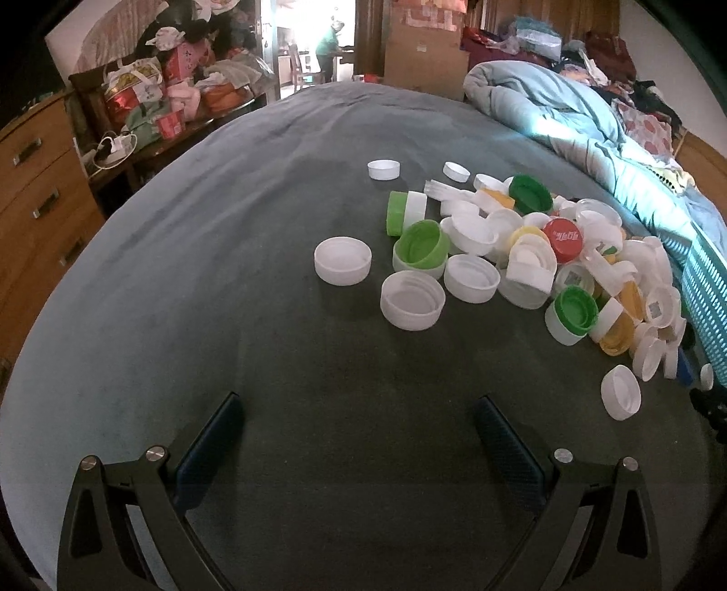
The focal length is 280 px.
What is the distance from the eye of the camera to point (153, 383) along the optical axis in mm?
104

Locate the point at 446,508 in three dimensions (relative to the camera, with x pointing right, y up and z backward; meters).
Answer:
(0.032, -0.071, -0.081)

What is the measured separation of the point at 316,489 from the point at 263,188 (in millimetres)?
234

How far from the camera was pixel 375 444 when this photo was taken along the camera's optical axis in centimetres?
9.7

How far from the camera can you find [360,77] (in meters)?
1.24

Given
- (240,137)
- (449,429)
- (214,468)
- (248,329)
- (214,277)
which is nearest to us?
(214,468)

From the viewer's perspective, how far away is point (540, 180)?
1.058 ft

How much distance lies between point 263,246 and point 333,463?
0.446 ft

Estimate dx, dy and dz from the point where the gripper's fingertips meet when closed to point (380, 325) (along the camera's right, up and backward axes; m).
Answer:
(0.011, 0.029, -0.003)

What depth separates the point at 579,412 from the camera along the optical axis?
0.10 m

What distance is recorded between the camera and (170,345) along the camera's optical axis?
0.12m

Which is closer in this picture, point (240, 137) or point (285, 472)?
point (285, 472)

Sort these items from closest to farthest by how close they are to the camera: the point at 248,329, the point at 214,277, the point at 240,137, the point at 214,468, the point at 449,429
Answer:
the point at 214,468, the point at 449,429, the point at 248,329, the point at 214,277, the point at 240,137

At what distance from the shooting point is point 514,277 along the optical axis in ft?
0.44

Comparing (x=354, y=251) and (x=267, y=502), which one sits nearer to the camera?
(x=267, y=502)

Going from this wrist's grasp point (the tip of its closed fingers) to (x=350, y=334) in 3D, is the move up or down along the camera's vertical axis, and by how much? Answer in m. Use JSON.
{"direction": "up", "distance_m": 0.025}

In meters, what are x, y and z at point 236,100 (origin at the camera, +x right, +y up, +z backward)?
(-0.611, 1.064, -0.997)

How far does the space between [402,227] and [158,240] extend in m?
0.18

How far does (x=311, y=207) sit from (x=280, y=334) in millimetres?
118

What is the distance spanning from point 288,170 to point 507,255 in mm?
217

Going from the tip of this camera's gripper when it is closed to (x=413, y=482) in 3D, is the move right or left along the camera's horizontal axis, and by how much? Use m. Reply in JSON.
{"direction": "right", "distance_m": 0.020}

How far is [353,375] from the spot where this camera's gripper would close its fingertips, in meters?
0.02

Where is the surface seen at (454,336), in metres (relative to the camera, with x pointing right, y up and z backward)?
(0.047, -0.011, -0.132)

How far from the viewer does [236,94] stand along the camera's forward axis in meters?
0.97

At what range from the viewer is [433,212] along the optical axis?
206mm

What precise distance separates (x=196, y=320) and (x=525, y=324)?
0.591 feet

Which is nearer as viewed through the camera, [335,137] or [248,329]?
[248,329]
